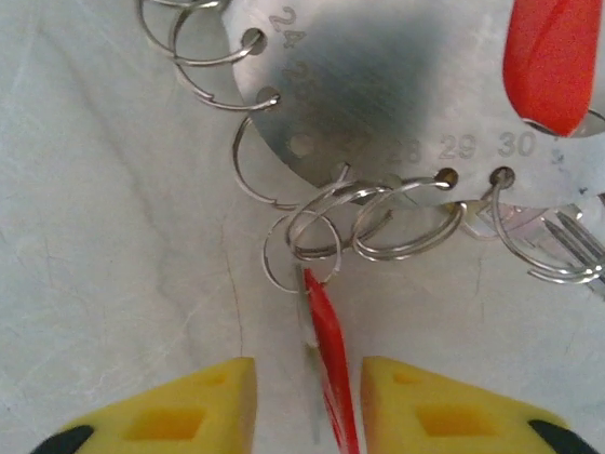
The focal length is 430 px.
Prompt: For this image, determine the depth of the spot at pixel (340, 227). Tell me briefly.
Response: 9.2 cm from the camera.

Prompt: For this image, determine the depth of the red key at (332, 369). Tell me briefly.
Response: 10.3 cm from the camera.

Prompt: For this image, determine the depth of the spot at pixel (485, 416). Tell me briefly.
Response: 6.6 cm from the camera.

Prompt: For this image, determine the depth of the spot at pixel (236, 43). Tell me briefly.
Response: 7.4 cm from the camera.

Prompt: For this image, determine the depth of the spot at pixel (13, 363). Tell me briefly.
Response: 11.8 cm from the camera.

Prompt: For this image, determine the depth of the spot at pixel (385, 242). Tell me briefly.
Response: 9.3 cm from the camera.

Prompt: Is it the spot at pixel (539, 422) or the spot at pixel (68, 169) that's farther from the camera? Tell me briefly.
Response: The spot at pixel (68, 169) is deeper.

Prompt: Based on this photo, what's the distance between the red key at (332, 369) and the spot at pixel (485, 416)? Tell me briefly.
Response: Best guess: 4.3 cm.

